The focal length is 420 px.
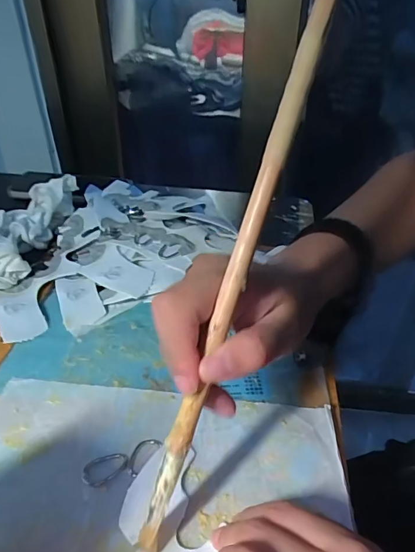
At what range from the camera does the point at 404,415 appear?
43.72 inches

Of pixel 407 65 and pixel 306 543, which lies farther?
pixel 407 65

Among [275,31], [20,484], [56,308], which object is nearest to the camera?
[20,484]

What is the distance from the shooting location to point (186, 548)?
0.214 meters

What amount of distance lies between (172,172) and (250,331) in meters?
1.121

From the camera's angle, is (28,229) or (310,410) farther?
(28,229)

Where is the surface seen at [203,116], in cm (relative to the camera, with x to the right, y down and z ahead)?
(-0.7, -39.5, 114.5)

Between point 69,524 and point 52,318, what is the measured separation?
20.0 centimetres

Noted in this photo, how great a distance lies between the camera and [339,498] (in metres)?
0.239

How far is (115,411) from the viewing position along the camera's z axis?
11.70 inches

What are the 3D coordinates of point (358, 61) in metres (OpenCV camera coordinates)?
(0.449, -0.614, 1.307)

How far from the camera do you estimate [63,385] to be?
0.321m

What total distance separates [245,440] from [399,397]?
1012 mm

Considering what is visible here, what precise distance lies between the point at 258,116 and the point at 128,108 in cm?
29.7

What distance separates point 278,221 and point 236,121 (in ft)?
2.370

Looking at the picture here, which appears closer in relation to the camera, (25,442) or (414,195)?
(25,442)

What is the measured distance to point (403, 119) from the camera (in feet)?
5.633

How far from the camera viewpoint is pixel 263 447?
273 millimetres

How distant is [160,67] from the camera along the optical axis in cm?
95.9

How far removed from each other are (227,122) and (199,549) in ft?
3.747

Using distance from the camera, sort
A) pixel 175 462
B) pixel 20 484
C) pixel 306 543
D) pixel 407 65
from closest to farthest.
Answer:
pixel 306 543 → pixel 175 462 → pixel 20 484 → pixel 407 65

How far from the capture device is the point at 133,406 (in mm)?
300

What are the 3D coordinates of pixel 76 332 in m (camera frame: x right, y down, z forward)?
(-0.115, 0.053, 0.373)
